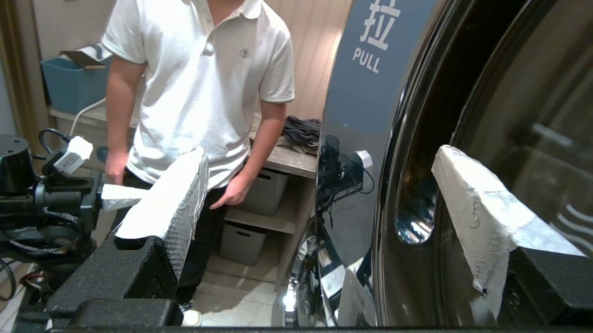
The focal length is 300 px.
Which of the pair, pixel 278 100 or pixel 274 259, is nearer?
pixel 278 100

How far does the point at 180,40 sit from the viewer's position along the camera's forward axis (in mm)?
741

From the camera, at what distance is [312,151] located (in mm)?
1447

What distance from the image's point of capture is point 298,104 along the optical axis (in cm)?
170.1

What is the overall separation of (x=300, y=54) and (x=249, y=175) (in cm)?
81.3

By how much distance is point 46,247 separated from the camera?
1.597ft

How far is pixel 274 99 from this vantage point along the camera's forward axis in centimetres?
97.7

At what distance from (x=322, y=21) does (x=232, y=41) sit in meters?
0.87

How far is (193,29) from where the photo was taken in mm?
740

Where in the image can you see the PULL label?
(370, 46)

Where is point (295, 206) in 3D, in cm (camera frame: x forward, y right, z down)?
(177.2, -0.9, 23.4)

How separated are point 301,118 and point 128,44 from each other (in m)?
1.10

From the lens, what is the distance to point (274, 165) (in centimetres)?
133.4

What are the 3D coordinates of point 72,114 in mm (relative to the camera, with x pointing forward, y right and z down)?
(1313, -989, -230)

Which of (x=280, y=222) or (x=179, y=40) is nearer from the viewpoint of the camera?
(x=179, y=40)

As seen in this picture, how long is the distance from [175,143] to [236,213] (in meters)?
0.83

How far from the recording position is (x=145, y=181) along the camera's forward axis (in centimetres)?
89.2

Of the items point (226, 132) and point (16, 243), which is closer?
point (16, 243)
